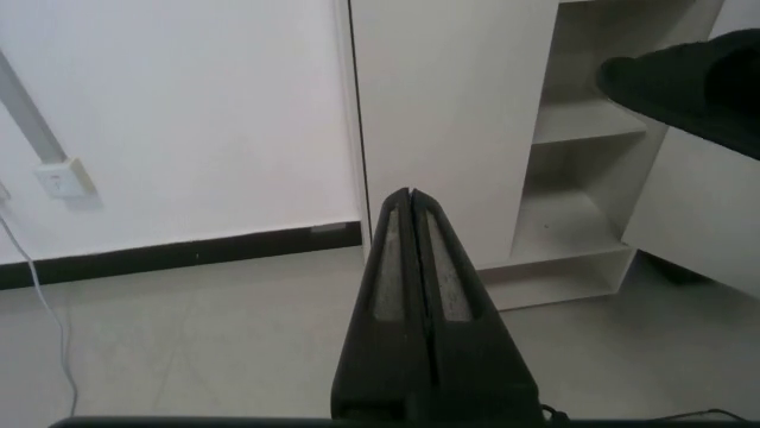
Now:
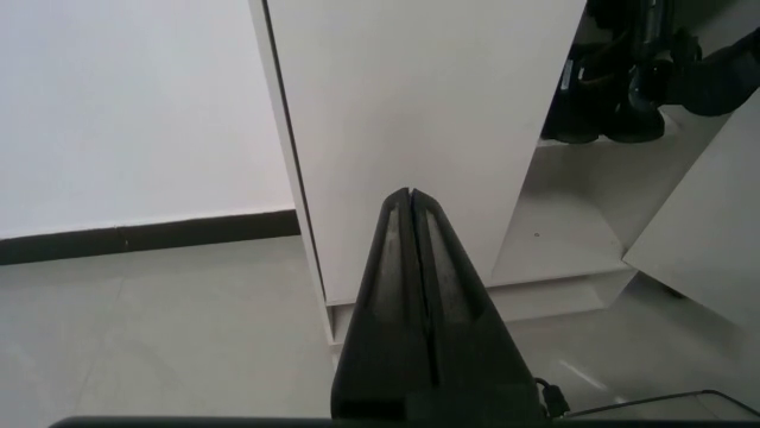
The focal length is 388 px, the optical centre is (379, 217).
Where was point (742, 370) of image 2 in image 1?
[734, 333]
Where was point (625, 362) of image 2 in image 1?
[631, 331]
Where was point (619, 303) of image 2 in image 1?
[625, 288]
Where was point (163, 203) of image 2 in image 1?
[233, 219]
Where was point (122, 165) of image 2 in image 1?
[206, 186]
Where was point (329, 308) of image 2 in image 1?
hidden
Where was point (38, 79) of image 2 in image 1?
[157, 118]
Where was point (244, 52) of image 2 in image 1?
[309, 93]
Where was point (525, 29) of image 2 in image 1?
[519, 52]
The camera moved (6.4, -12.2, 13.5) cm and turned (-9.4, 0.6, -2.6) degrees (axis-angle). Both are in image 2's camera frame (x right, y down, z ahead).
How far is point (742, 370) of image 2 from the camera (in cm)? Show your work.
In image 1: (734, 333)
Lens distortion: small
With the camera's turn undone = (734, 333) rotated by (9.4, -0.6, 2.6) degrees = (710, 281)
Disparity in y = 281 - 370 = -89 px
Pixels from centre = 281 - 217 = 64 px
Depth = (focal length × move down - pixels from centre × move ahead) / disparity = (388 × (-12.2) - 64 × 13.5) / (-89) = (-4733.6 - 864) / (-89) = -5597.6 / (-89) = 62.9 cm
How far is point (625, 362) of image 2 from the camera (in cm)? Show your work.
In image 1: (631, 331)
Lens distortion: small
With the camera's turn undone = (631, 331) rotated by (9.4, -0.6, 2.6) degrees = (613, 275)
Disparity in y = 275 - 362 = -87 px
Pixels from centre = 275 - 217 = 58 px
Depth = (focal length × move down - pixels from centre × move ahead) / disparity = (388 × (-12.2) - 58 × 13.5) / (-87) = (-4733.6 - 783) / (-87) = -5516.6 / (-87) = 63.4 cm
